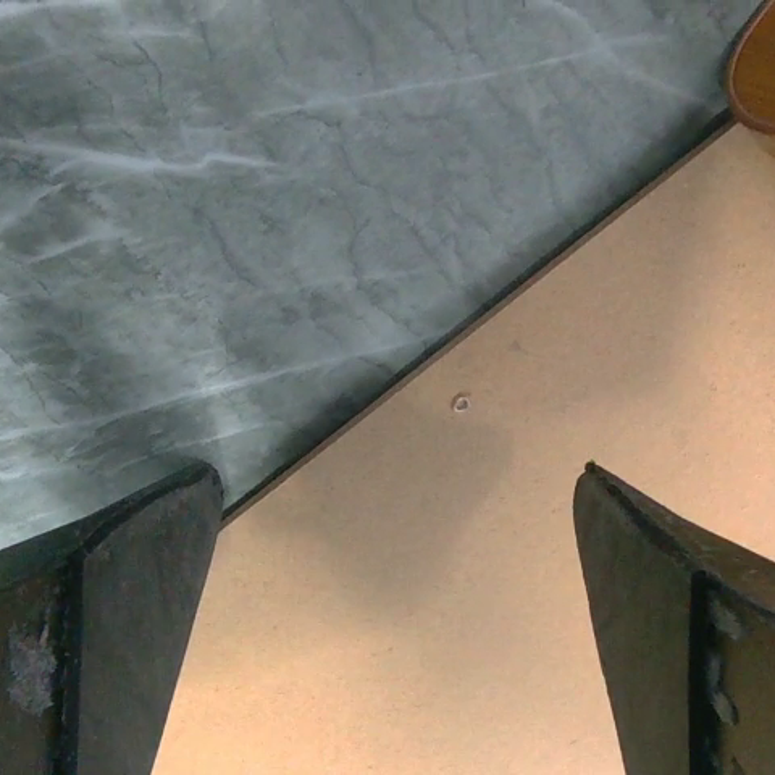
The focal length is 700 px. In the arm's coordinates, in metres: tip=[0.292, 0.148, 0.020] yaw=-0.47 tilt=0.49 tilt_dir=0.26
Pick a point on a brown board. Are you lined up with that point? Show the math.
Brown board: at (393, 653)
Spot straight below the gripper: (372, 443)
Error right in the image ≈ 0.003 m
Error up in the image ≈ -0.074 m
Image right, in the arm's axes = (cos(yaw), sin(yaw)) = (cos(-0.47), sin(-0.47)) = (0.892, -0.453)
Image up, in the arm's axes = (-sin(yaw), cos(yaw)) = (0.453, 0.892)
Move = error right × image right + error up × image up = 0.003 × (0.892, -0.453) + (-0.074) × (0.453, 0.892) = (-0.031, -0.067) m
Target = tip + move = (0.292, 0.148) + (-0.031, -0.067) = (0.261, 0.081) m
Length of the move = √((-0.031)² + (-0.067)²) = 0.074 m
Lined up (within 0.02 m)? 0.074 ≥ 0.02, so no
